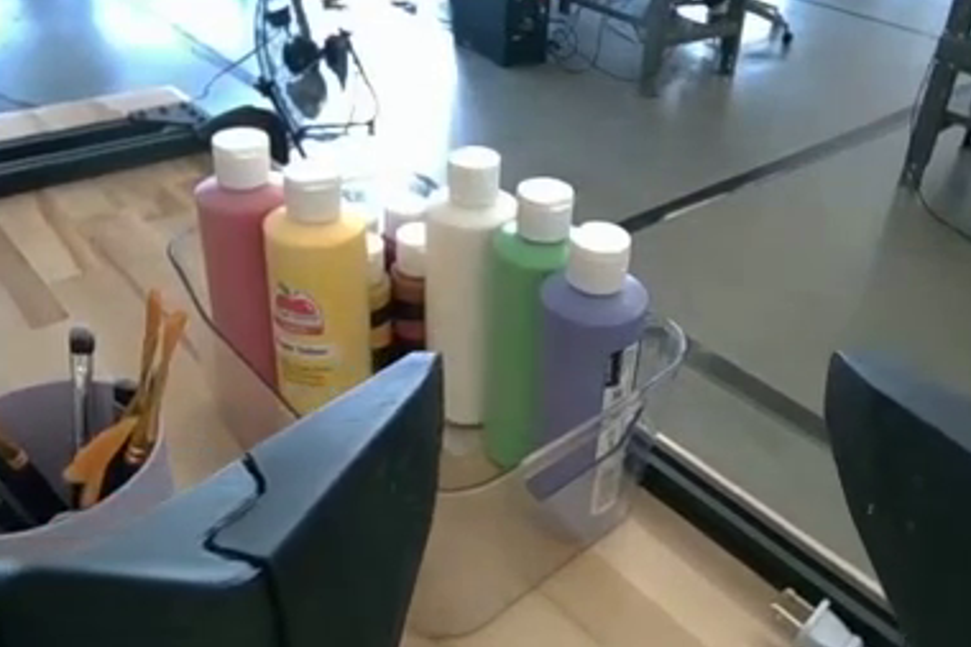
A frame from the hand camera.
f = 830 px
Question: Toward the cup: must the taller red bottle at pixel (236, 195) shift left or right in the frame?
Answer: left

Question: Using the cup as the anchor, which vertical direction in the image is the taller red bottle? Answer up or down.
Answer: up

